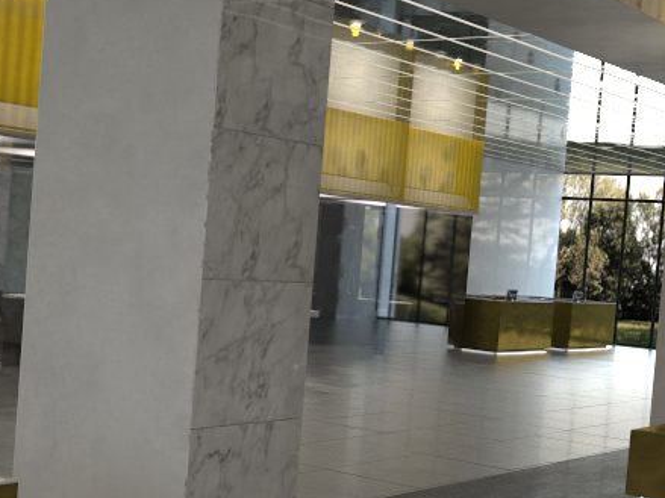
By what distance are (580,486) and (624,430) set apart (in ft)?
21.2

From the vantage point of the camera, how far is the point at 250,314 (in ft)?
29.7

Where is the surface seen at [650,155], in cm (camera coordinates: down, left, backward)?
(-261, -866, -3948)

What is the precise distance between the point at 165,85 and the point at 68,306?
68.5 inches

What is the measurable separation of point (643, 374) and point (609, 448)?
15578 millimetres

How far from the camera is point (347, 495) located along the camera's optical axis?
46.3ft

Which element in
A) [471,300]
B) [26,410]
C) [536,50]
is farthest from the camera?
[471,300]

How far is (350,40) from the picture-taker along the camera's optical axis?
68.6ft

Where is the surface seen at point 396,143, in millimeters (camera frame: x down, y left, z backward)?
(-2613, -1461, -33272)

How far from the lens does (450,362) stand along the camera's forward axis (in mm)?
33670

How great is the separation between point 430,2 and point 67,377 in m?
9.89

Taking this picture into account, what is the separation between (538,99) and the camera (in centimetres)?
2754

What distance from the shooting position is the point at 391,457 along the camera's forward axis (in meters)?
17.1

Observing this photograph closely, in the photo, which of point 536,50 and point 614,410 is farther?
point 614,410

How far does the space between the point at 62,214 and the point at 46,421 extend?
1.52 metres

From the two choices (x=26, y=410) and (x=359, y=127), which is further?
(x=359, y=127)

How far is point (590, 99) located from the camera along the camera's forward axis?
27.1 meters

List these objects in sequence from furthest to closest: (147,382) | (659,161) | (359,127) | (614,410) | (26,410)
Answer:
1. (659,161)
2. (359,127)
3. (614,410)
4. (26,410)
5. (147,382)

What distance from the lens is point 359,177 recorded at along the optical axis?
1256 inches

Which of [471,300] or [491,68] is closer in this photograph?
[491,68]

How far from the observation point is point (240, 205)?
29.1 feet

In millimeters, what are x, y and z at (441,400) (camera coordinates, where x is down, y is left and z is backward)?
(2777, -1885, -24584)

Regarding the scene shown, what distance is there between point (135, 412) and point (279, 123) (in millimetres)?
2256
